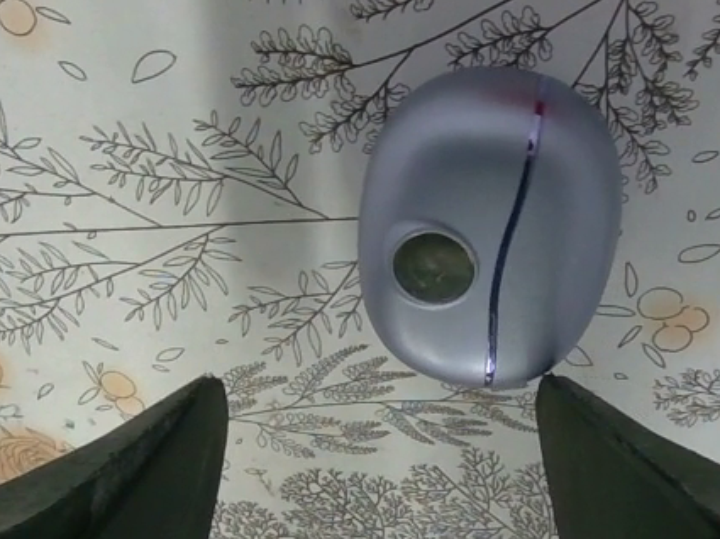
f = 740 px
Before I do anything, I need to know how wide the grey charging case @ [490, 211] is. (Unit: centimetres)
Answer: 4.8 centimetres.
